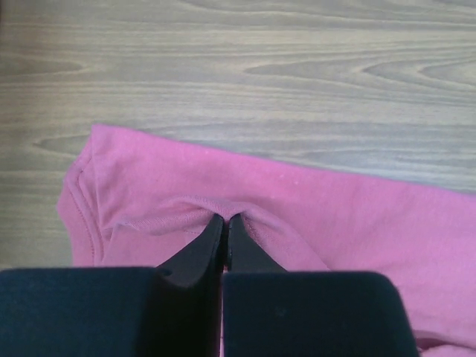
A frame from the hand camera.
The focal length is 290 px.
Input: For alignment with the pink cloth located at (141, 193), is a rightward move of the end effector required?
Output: no
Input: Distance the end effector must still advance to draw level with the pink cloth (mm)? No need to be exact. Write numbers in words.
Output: sixty-four millimetres
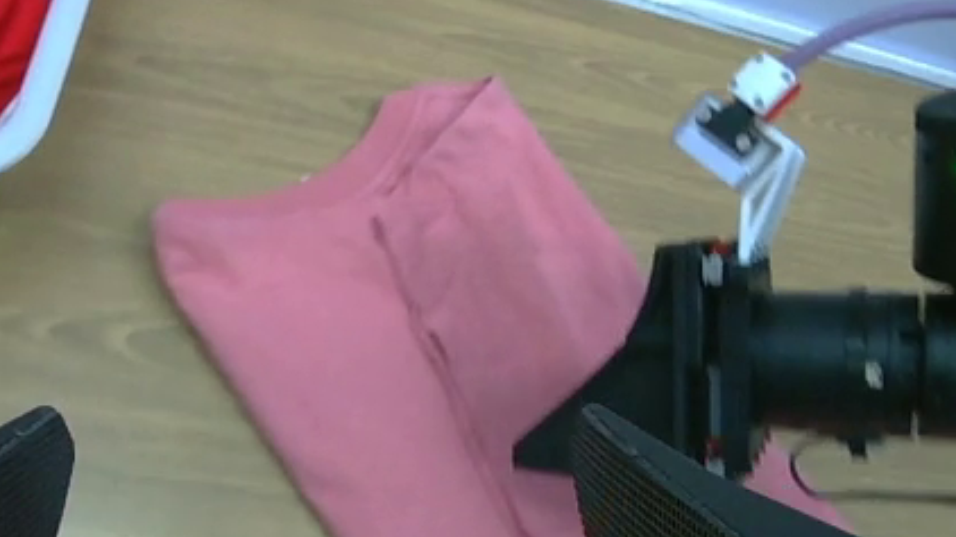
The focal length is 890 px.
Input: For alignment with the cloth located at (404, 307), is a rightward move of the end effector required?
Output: yes
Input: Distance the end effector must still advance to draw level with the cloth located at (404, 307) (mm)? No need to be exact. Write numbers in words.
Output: two hundred twenty-eight millimetres
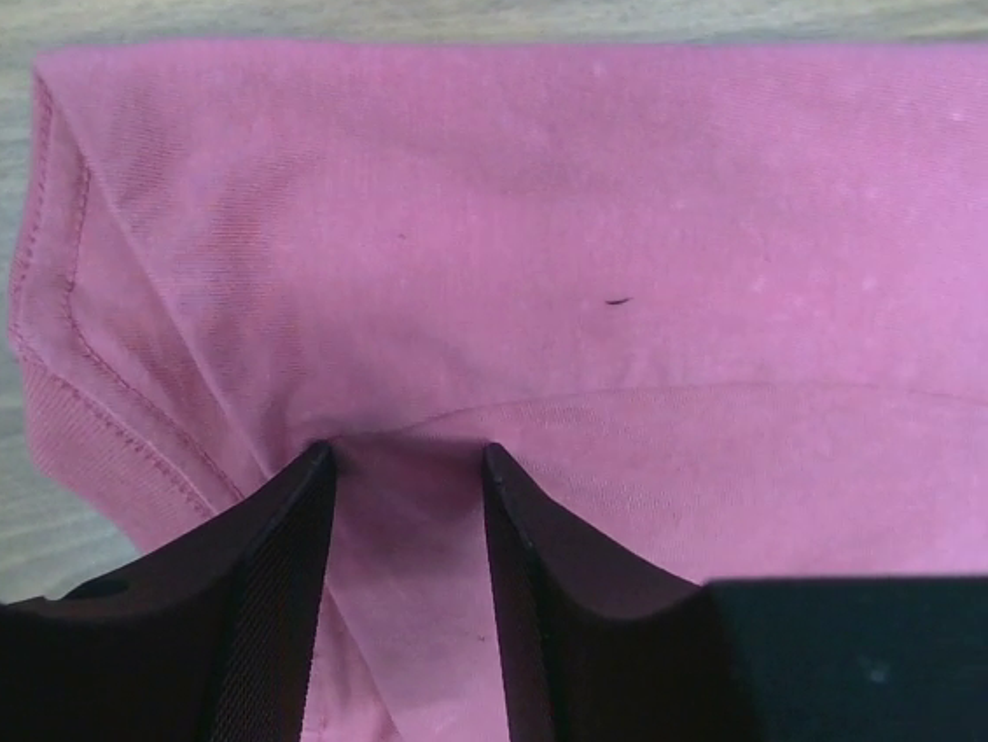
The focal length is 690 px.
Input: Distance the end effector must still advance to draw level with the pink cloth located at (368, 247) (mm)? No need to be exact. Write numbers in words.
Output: twenty-eight millimetres
